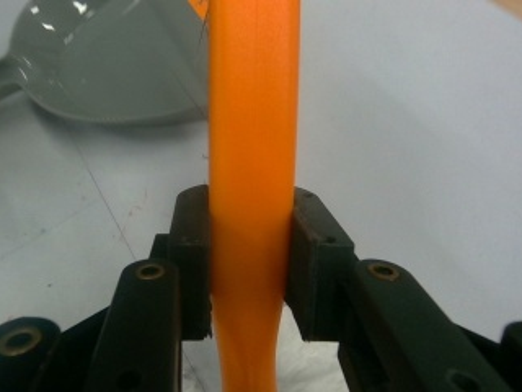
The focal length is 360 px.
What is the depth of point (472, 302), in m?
0.170
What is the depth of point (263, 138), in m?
0.085
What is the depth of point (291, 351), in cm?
17.1
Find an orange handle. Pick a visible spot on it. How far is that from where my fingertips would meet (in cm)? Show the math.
Where the fingertips would meet: at (240, 222), depth ~ 11.2 cm
Orange handle: at (253, 25), depth ~ 8.1 cm
Forward = object depth - fingertip depth = 8.1 - 11.2 = -3.1 cm
Right of the fingertips ~ 0.0 cm
Down from the fingertips ~ -4.7 cm
Straight-line distance = sqrt(forward**2 + right**2 + down**2) = sqrt((-3.1)**2 + 0.0**2 + (-4.7)**2) = 5.6 cm
